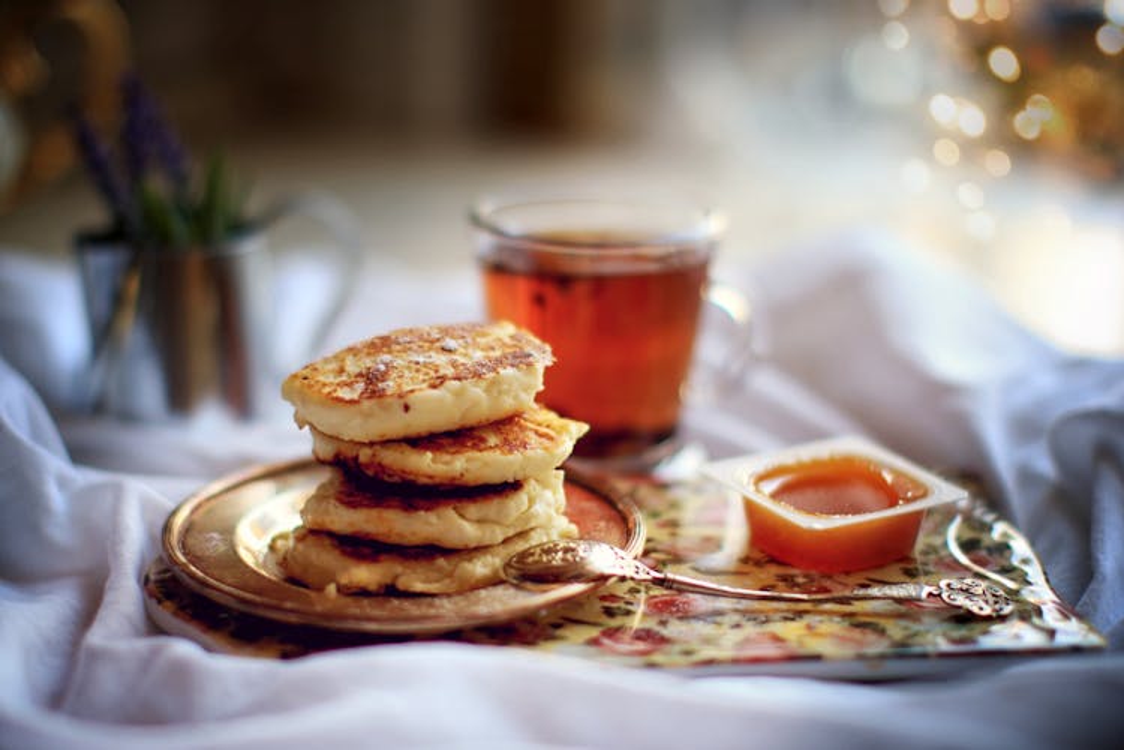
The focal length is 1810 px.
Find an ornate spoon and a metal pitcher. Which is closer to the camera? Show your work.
Ornate spoon: at (621, 566), depth ≈ 49.5 cm
Metal pitcher: at (200, 318), depth ≈ 65.0 cm
Compare the depths: 49.5 < 65.0
Closer: ornate spoon
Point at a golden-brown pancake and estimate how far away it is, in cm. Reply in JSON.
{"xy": [400, 563], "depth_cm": 48.7}
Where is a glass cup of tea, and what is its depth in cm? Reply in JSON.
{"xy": [603, 306], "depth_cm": 60.6}
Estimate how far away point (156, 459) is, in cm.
61.6
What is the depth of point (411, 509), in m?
0.48
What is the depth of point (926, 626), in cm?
48.9
